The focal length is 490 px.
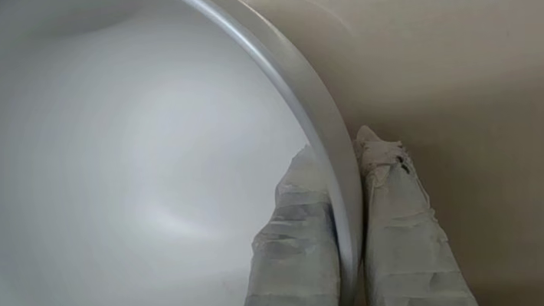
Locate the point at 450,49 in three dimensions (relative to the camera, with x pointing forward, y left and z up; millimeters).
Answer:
(140, -52, 30)

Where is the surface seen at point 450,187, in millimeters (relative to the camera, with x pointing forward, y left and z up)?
(152, -56, -11)

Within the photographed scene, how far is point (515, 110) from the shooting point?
0.458ft

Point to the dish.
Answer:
[104,192]

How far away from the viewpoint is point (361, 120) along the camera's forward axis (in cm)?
15.4

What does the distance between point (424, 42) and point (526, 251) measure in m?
0.074

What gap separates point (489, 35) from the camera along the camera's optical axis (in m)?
0.136

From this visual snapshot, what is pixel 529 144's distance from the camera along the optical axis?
141 mm

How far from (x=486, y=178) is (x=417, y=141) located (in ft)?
0.079

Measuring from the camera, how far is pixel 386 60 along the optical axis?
5.76 inches

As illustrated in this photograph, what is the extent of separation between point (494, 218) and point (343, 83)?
64 mm

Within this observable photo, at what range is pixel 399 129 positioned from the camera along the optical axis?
0.150 m

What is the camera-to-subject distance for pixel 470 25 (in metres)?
0.137

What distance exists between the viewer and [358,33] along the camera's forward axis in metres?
0.147

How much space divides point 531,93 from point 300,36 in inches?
2.75
